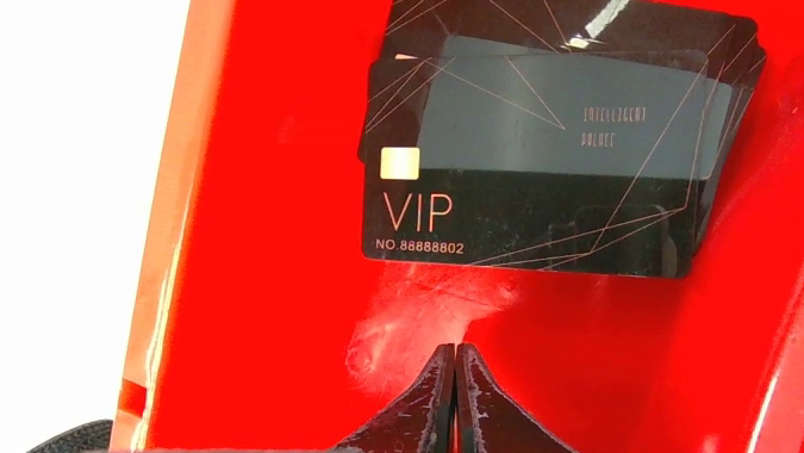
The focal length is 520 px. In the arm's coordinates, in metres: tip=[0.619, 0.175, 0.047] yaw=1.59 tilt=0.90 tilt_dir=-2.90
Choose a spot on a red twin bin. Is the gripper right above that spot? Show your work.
Red twin bin: at (249, 309)
Going straight down, the gripper lands at: (476, 344)
Offset right in the picture: about -0.045 m
Offset up in the picture: about 0.013 m
Picture right, in the arm's axes = (cos(yaw), sin(yaw)) = (cos(1.59), sin(1.59)) = (-0.019, 1.000)
Picture up, in the arm's axes = (-sin(yaw), cos(yaw)) = (-1.000, -0.019)
Move = offset right * picture right + offset up * picture up = -0.045 * (-0.019, 1.000) + 0.013 * (-1.000, -0.019) = (-0.012, -0.045) m
New position = tip + move = (0.619, 0.175) + (-0.012, -0.045) = (0.607, 0.130) m
Length of the move = sqrt((-0.012)^2 + (-0.045)^2) = 0.047 m
Lined up (within 0.02 m)? 0.047 >= 0.02, so no
